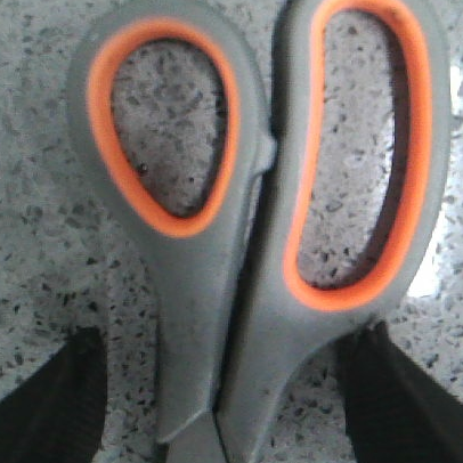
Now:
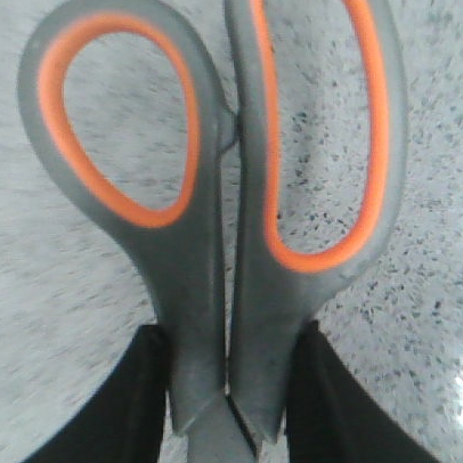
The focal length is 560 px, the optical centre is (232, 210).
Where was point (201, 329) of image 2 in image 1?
moved
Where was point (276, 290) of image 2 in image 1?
moved
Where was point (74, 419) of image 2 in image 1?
on the gripper
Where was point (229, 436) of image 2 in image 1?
moved
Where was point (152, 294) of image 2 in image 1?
moved
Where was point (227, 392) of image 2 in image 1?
moved
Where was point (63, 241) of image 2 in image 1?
out of view
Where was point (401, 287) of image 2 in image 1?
out of view
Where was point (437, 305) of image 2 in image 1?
out of view
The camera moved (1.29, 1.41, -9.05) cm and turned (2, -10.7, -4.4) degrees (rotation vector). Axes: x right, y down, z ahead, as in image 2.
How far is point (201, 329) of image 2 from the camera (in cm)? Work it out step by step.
In image 1: it moved, so can't triangulate
Depth by eye ~ 11.4 cm
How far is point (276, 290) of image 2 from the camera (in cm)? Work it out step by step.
In image 1: it moved, so can't triangulate
Depth by eye ~ 11.2 cm
